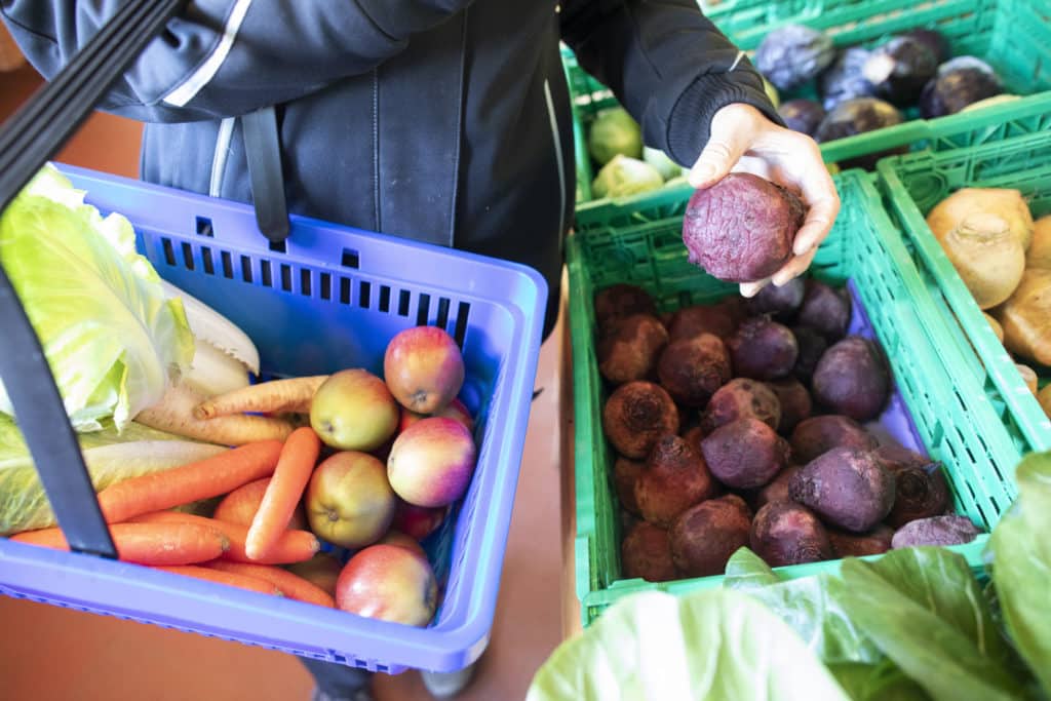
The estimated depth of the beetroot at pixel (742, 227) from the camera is 775 millimeters.
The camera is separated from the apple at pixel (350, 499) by 771 millimeters.
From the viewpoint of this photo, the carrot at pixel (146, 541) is 685 millimeters away.
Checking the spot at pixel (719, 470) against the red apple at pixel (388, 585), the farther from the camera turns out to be the spot at pixel (719, 470).
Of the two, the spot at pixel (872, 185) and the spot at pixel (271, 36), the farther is the spot at pixel (872, 185).
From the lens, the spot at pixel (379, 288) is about 837 millimeters away.
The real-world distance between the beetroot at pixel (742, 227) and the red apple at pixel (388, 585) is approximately 380 millimeters.
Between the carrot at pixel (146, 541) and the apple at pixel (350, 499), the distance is 153 millimeters.
